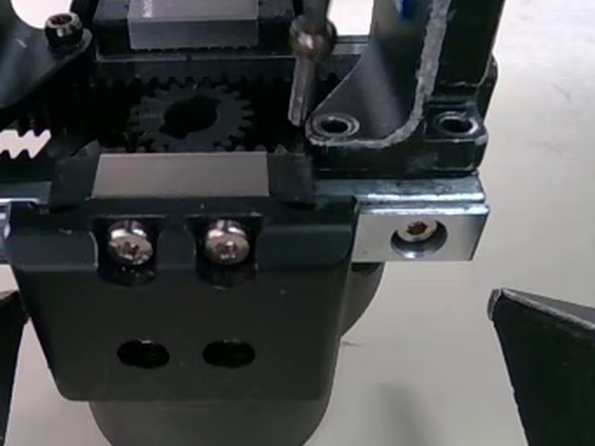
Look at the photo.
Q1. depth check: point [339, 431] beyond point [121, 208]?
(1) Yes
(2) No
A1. (1)

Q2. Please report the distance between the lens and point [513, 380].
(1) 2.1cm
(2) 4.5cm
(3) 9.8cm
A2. (3)

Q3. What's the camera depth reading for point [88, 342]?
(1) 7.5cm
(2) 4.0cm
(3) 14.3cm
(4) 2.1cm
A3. (1)

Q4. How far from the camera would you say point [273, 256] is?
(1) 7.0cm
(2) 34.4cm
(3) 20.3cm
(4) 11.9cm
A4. (1)

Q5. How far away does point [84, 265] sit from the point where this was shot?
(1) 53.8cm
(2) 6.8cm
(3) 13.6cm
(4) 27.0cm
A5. (2)

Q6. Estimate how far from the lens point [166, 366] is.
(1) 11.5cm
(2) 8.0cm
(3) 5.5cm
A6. (2)

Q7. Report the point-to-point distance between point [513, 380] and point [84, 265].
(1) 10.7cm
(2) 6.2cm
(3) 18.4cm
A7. (2)

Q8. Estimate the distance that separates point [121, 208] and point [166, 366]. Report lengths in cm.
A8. 2.1cm

